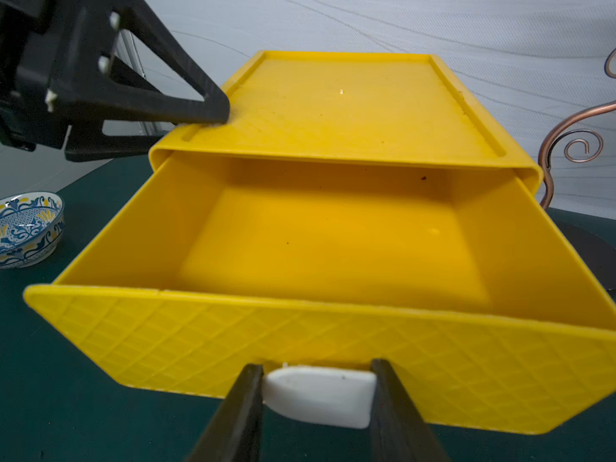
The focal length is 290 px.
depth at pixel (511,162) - 0.13 meters.
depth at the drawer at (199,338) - 0.09 meters.
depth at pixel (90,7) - 0.12 meters.
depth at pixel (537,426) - 0.10 meters.
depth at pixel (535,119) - 0.43 meters.
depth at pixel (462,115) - 0.18 meters.
